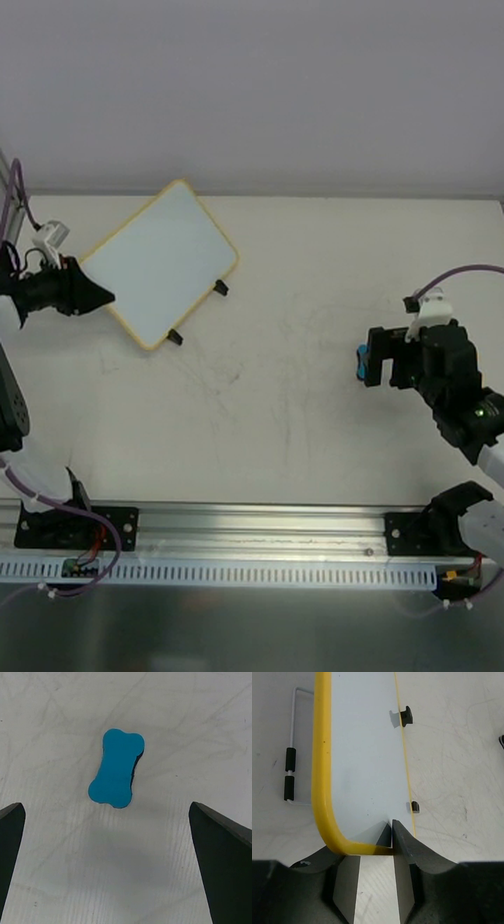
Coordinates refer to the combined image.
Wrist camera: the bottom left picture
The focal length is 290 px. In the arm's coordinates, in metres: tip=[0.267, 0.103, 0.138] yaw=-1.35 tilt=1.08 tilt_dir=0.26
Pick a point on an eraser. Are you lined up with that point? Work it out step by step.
Eraser: pixel (116, 768)
Spot straight below the gripper: (118, 821)
Error right in the picture ≈ 0.000 m
Error up in the picture ≈ 0.049 m
Picture right, in the arm's axes = (cos(yaw), sin(yaw)) = (cos(-1.35), sin(-1.35)) = (0.219, -0.976)
Picture up, in the arm's axes = (-sin(yaw), cos(yaw)) = (0.976, 0.219)
Move = error right × picture right + error up × picture up = 0.000 × (0.219, -0.976) + 0.049 × (0.976, 0.219) = (0.048, 0.011) m
Goal = tip + move = (0.267, 0.103) + (0.048, 0.011) = (0.315, 0.114) m
Distance to move = √(0.048² + 0.011²) = 0.049 m
Lined up (within 0.02 m)? 0.049 ≥ 0.02, so no
